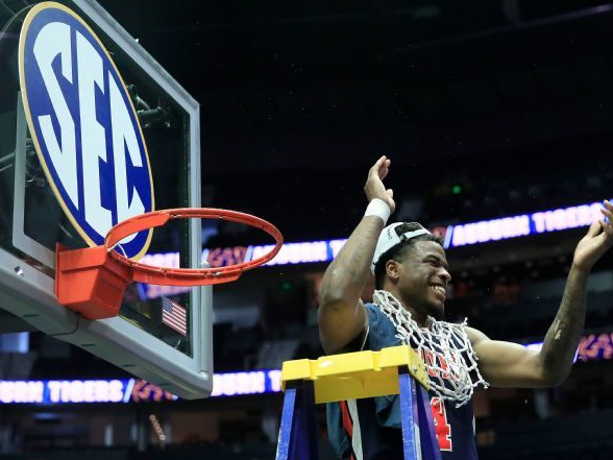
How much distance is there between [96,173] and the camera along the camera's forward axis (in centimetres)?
476

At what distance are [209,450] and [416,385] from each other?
67.5 ft

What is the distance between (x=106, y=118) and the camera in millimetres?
4984

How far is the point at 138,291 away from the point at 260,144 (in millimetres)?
23465

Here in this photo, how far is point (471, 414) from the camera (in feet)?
13.8

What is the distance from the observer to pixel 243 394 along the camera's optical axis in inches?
966

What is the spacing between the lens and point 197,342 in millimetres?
5467

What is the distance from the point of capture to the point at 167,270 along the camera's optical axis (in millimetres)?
4519

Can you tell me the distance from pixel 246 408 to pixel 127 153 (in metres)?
23.4

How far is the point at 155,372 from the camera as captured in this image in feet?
16.6

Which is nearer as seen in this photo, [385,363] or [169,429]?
[385,363]

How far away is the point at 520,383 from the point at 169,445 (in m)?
20.3

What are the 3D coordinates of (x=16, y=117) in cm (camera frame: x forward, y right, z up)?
(433, -116, 45)

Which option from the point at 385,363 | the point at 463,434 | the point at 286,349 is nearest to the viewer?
the point at 385,363

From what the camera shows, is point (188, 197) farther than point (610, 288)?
No

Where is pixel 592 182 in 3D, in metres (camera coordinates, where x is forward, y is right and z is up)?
(25.72, 6.86, 1.15)

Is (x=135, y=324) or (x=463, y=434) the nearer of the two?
(x=463, y=434)

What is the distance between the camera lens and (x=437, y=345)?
4.26 m

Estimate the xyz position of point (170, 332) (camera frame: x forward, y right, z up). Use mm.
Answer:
(5281, -667, -501)

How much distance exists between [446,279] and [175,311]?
5.32 ft

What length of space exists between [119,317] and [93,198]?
0.54 metres

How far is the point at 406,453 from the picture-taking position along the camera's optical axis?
10.2 feet

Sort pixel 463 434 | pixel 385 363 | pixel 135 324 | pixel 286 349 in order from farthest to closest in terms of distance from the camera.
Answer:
pixel 286 349, pixel 135 324, pixel 463 434, pixel 385 363
